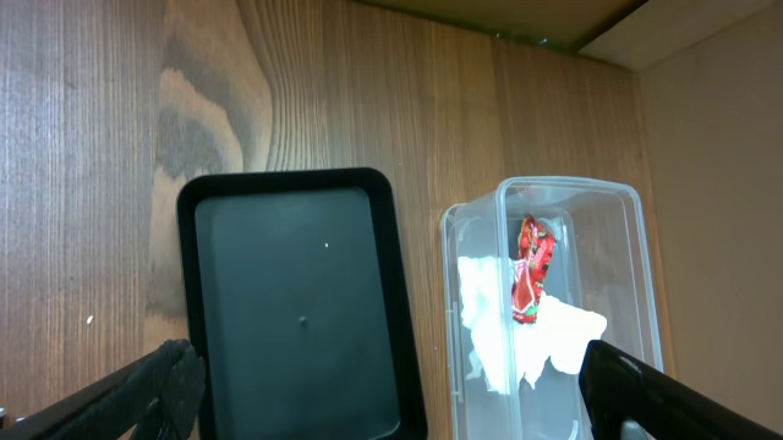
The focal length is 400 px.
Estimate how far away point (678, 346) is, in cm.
54.2
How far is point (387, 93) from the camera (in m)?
0.443
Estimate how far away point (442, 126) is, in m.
0.464
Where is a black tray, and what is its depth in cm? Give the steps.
Location: (297, 295)
Opposite edges: (188, 320), (406, 297)
Size in pixels = sqrt((406 - 188)^2 + (320 - 297)^2) = 219 px
Actual size ≈ 19.9 cm
Depth = focal length * actual size / size in pixels = 400 * 19.9 / 219 = 36.3 cm
